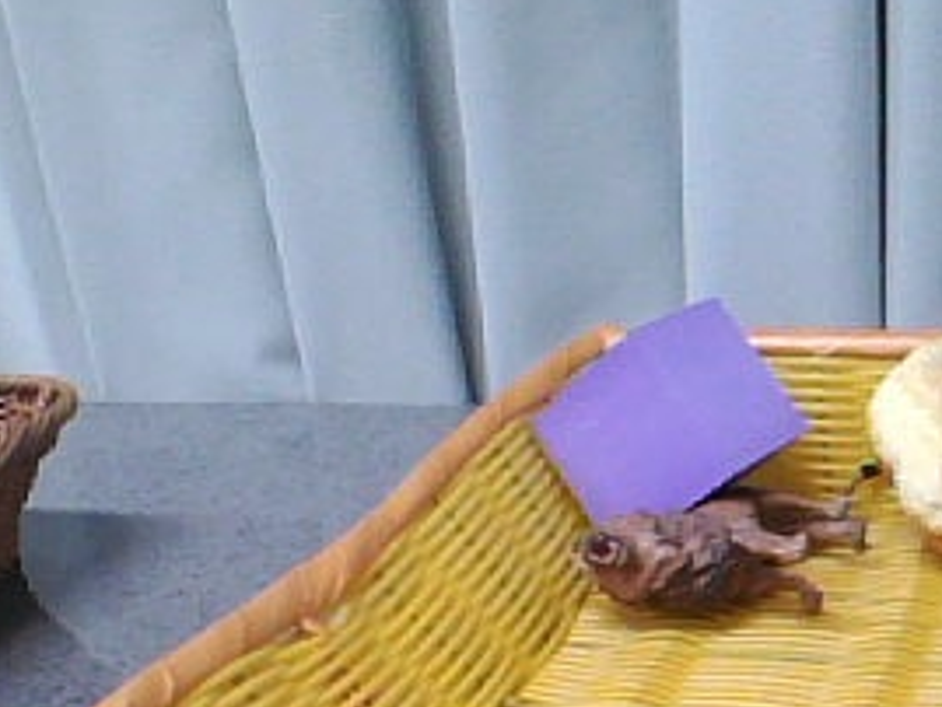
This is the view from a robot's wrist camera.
Prompt: the purple block how wide
Response: 7.9 cm.

